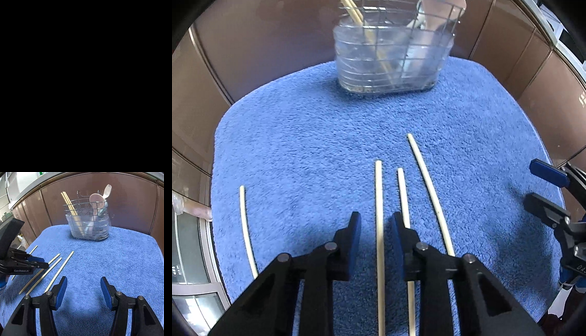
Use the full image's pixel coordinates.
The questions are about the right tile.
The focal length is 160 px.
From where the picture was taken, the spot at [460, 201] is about fourteen centimetres away.
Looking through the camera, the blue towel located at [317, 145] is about fifteen centimetres away.
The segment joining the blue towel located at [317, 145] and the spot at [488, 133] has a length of twenty-two centimetres.
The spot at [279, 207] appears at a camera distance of thirteen centimetres.
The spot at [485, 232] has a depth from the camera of thirteen centimetres.
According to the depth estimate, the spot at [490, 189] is fifteen centimetres from the camera.
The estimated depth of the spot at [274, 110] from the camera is seventeen centimetres.
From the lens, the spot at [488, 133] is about eighteen centimetres away.
